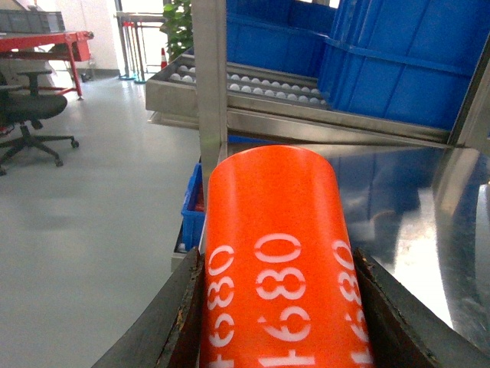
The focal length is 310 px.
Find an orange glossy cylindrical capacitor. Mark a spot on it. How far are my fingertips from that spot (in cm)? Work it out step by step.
Where the fingertips would meet: at (276, 260), depth ~ 10.0 cm
Orange glossy cylindrical capacitor: at (283, 307), depth ~ 7.0 cm
Ahead = object depth - fingertip depth = 7.0 - 10.0 = -3.0 cm
Right of the fingertips ~ -0.1 cm
Down from the fingertips ~ 0.4 cm
Distance = sqrt(ahead**2 + right**2 + down**2) = sqrt((-3.0)**2 + (-0.1)**2 + 0.4**2) = 3.0 cm
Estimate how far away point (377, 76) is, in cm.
76.3
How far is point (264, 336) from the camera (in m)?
0.069
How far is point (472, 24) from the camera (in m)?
0.694
